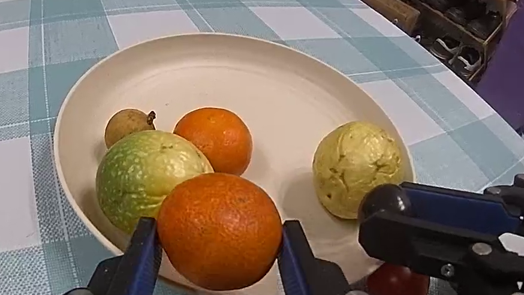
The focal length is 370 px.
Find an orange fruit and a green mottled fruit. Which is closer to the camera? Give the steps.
Orange fruit: at (220, 226), depth ≈ 10.2 cm
Green mottled fruit: at (144, 164), depth ≈ 13.6 cm
Comparison: 10.2 < 13.6
Closer: orange fruit
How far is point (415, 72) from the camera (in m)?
0.340
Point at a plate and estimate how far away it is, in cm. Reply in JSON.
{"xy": [290, 99], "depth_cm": 25.4}
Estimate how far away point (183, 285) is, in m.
0.124
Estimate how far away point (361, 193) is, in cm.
15.9
